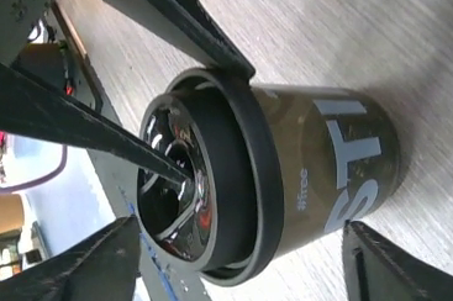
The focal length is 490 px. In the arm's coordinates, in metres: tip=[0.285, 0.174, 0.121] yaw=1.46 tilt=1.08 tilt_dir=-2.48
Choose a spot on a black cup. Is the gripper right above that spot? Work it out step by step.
Black cup: at (286, 162)
Going straight down, the gripper lands at: (280, 222)
Error right in the picture ≈ -0.007 m
Error up in the picture ≈ 0.018 m
Picture right, in the arm's axes = (cos(yaw), sin(yaw)) = (cos(1.46), sin(1.46)) = (0.111, 0.994)
Picture up, in the arm's axes = (-sin(yaw), cos(yaw)) = (-0.994, 0.111)
Move = error right × picture right + error up × picture up = -0.007 × (0.111, 0.994) + 0.018 × (-0.994, 0.111) = (-0.019, -0.005) m
Target = tip + move = (0.285, 0.174) + (-0.019, -0.005) = (0.266, 0.169) m
Distance to move = √((-0.019)² + (-0.005)²) = 0.01965 m
Lined up (within 0.02 m)? 0.01965 < 0.02, so yes
